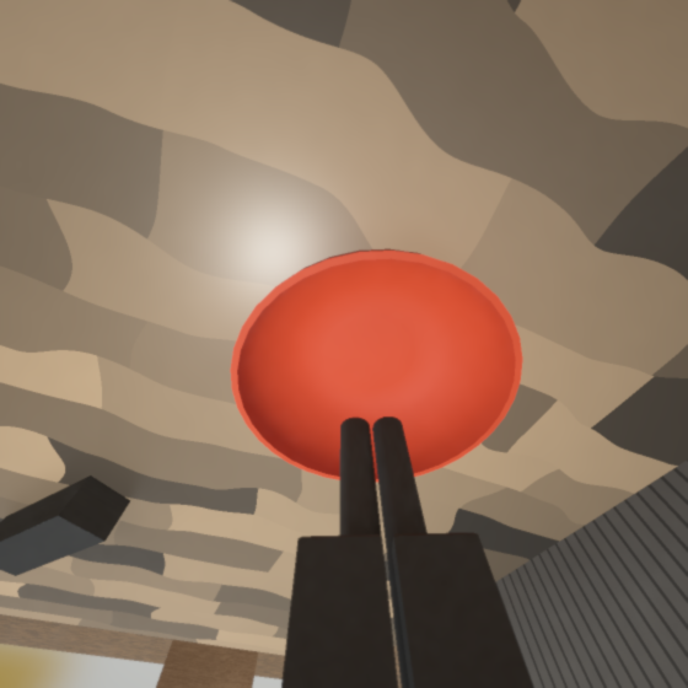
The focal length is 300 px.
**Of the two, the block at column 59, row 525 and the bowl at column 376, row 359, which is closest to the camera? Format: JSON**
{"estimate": "bowl"}

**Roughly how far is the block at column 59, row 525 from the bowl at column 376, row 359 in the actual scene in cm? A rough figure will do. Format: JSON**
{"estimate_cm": 25}

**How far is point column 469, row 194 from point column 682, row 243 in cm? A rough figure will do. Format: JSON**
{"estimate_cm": 11}

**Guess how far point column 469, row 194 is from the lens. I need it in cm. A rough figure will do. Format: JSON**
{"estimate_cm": 14}

